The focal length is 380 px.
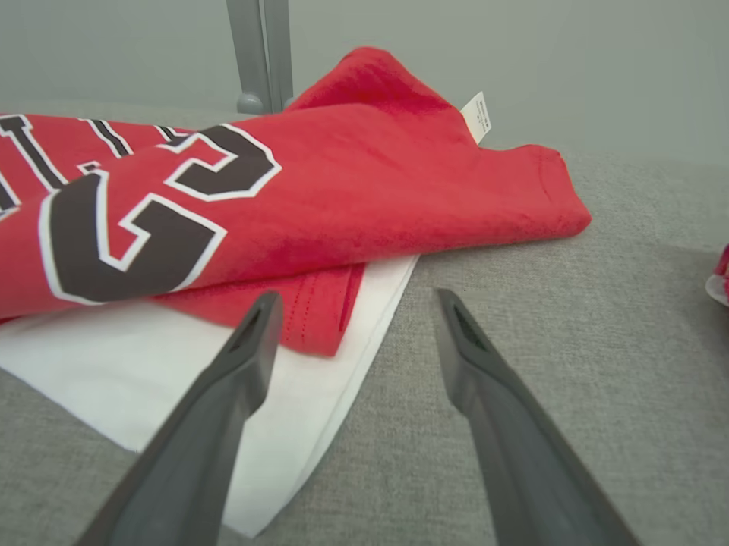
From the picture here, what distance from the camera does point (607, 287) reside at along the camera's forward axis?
0.608 ft

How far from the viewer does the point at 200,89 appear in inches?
20.65

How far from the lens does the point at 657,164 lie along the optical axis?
283mm

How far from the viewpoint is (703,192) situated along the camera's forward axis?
0.263 m

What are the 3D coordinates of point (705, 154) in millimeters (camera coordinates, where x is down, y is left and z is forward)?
(-173, -494, 552)

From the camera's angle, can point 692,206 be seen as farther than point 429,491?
Yes

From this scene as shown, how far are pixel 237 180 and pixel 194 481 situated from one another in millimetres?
116

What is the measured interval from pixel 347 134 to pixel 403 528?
0.166 m

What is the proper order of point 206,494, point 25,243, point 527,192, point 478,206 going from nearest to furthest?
point 206,494 → point 25,243 → point 478,206 → point 527,192

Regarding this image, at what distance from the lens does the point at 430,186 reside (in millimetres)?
186

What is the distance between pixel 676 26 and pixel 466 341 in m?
0.572

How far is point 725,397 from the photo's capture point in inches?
6.05

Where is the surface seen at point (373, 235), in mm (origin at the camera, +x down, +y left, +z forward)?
(-16, -4, 158)

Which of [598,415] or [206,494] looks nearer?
[206,494]

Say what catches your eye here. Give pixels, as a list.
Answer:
- small white tag [478, 116]

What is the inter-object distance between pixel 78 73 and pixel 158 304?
1.890 ft

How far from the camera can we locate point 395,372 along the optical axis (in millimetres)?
143

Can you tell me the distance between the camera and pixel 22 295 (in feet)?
0.374
